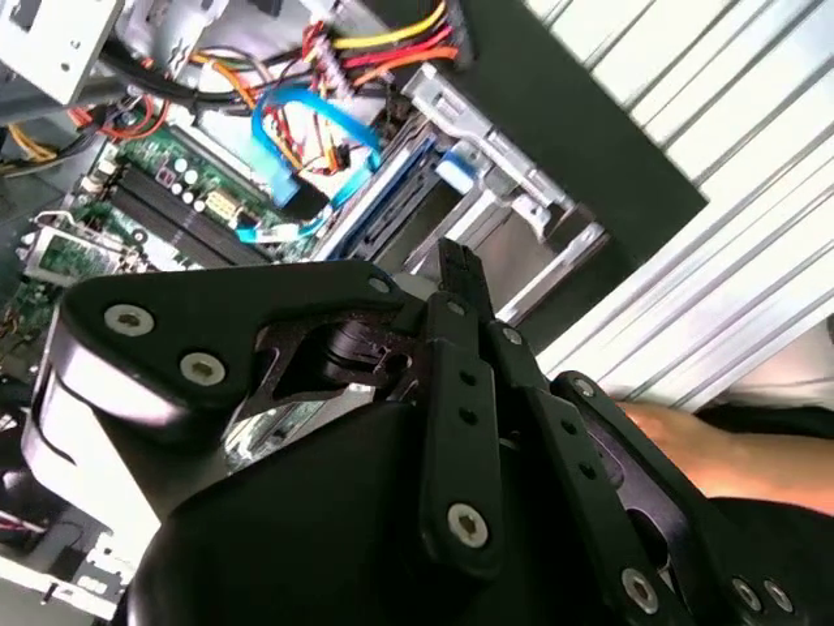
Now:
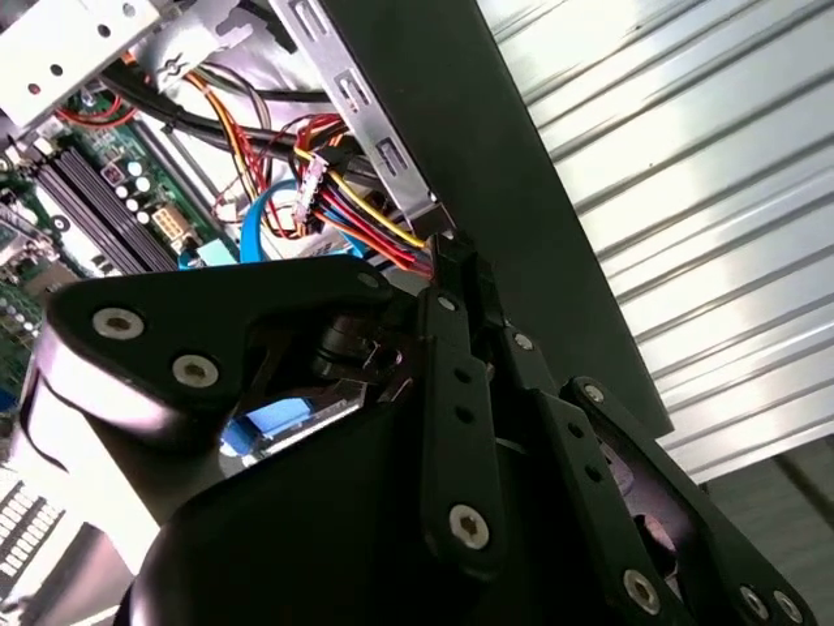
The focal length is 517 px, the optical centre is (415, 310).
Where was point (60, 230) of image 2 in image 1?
[141, 241]
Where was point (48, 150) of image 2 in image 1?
[111, 170]
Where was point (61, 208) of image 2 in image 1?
[136, 220]
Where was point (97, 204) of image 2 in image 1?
[161, 208]
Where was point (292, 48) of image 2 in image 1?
[275, 12]
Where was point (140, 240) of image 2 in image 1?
[204, 229]
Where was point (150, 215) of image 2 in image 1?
[204, 202]
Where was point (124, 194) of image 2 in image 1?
[179, 190]
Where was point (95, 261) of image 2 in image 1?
[177, 260]
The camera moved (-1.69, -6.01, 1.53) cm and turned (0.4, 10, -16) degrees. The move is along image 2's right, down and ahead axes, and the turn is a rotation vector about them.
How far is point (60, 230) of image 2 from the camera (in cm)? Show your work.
Match in image 1: (141, 241)
Lens distortion: small
With the camera's turn undone = (141, 241) rotated by (-0.4, -10, 16) degrees = (48, 142)
Disparity in y = 142 − 230 = -88 px
Pixels from centre = 142 − 310 = -168 px
Depth = (focal length × move down − pixels from centre × move ahead) / disparity = (517 × (-6.01) − (-168) × 1.53) / (-88) = (-3107.17 − (-257.04)) / (-88) = -2850.13 / (-88) = 32.4 cm
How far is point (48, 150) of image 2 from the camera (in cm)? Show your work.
Match in image 1: (111, 170)
Lens distortion: small
With the camera's turn undone = (111, 170) rotated by (-0.4, -10, 16) degrees = (36, 56)
Disparity in y = 56 − 150 = -94 px
Pixels from centre = 56 − 310 = -254 px
Depth = (focal length × move down − pixels from centre × move ahead) / disparity = (517 × (-6.01) − (-254) × 1.53) / (-94) = (-3107.17 − (-388.62)) / (-94) = -2718.55 / (-94) = 28.9 cm
